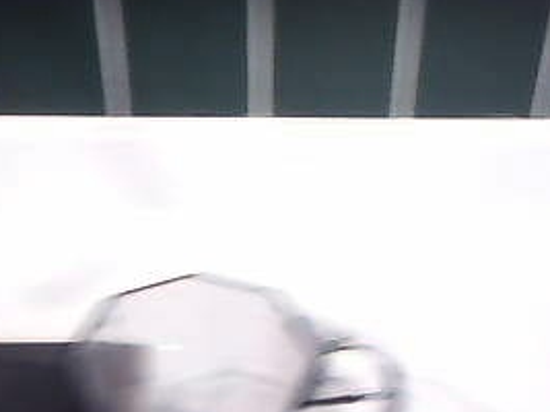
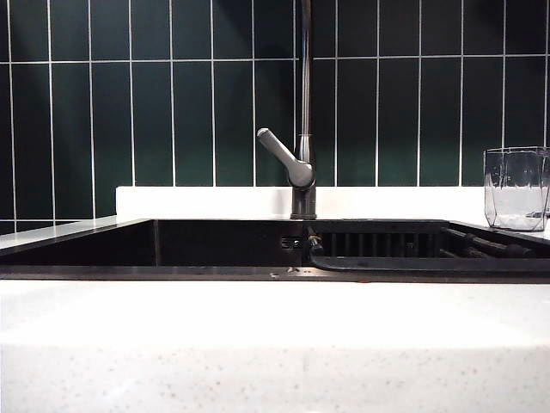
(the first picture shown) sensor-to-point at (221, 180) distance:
0.519m.
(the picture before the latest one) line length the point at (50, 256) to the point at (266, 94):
0.145m.
